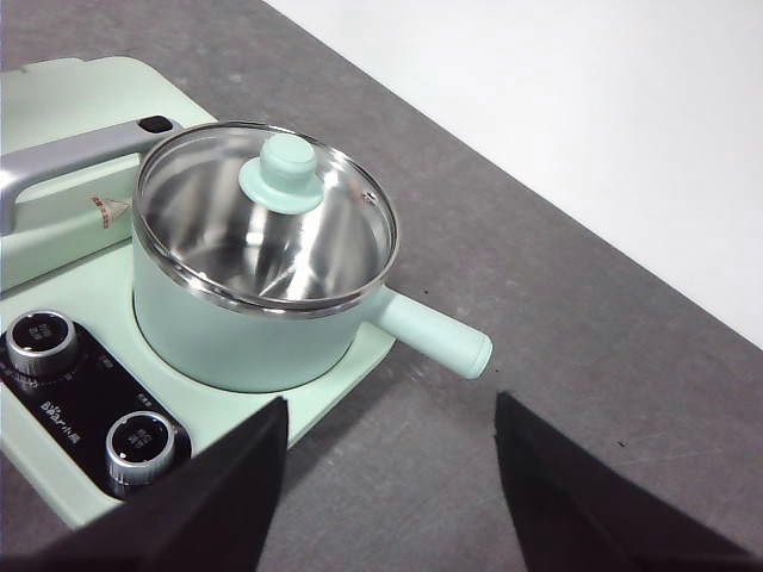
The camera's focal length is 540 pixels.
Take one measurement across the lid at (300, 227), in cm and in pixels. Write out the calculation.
Real size ≈ 15.5 cm
Opposite edges: (134, 194), (396, 246)
Size in pixels = √((396 - 134)² + (246 - 194)²) = 267 px
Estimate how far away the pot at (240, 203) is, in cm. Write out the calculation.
Real size ≈ 15.3 cm
Opposite edges: (300, 135), (315, 376)
Size in pixels = √((315 - 300)² + (376 - 135)²) = 241 px
Depth = focal length × real size / size in pixels = 540 × 15.3 / 241 = 34.3 cm
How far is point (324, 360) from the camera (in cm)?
35.1
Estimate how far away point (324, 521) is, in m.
0.357
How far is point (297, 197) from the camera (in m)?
0.317
